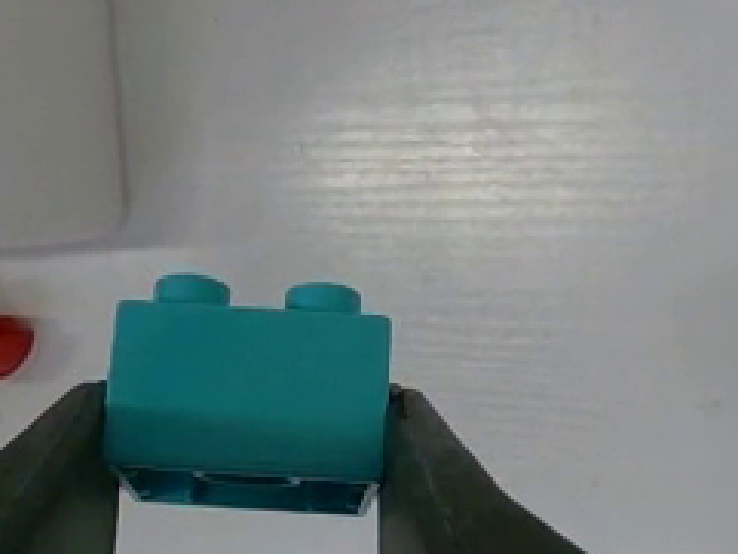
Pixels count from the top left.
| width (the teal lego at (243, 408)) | 3.1 cm. |
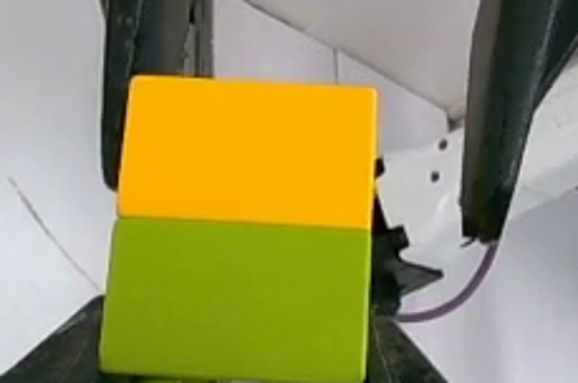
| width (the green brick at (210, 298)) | 1.9 cm. |
